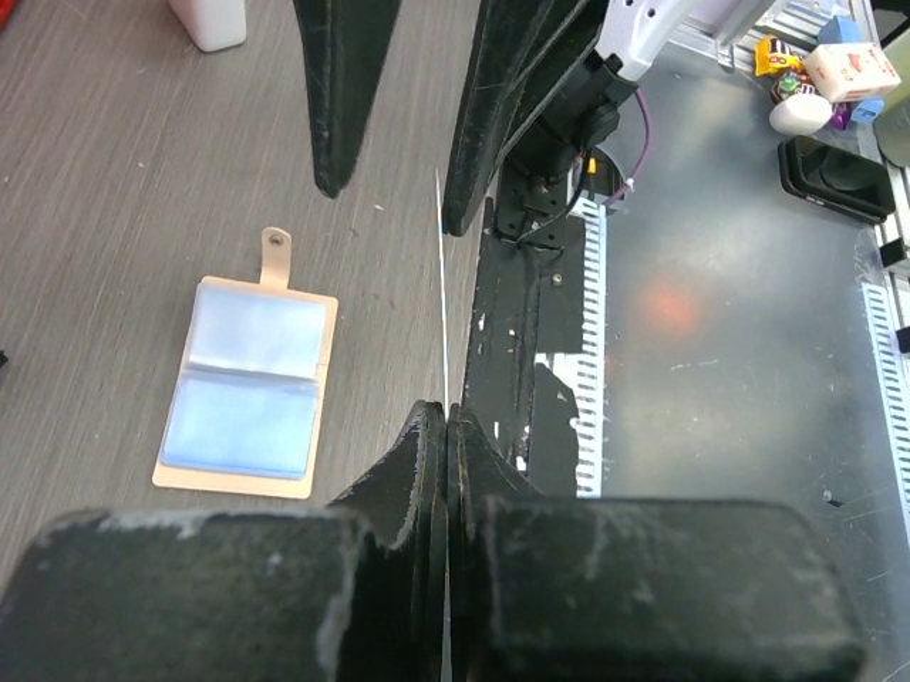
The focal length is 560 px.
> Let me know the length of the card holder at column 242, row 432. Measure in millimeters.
192 mm.
